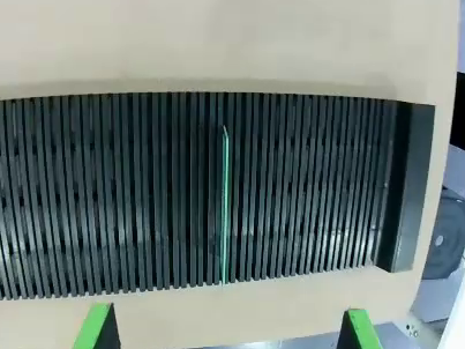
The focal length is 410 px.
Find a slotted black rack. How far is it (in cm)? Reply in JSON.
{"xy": [68, 194], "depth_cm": 32.8}
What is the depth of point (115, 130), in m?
0.323
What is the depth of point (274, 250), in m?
0.393
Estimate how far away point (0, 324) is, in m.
0.364
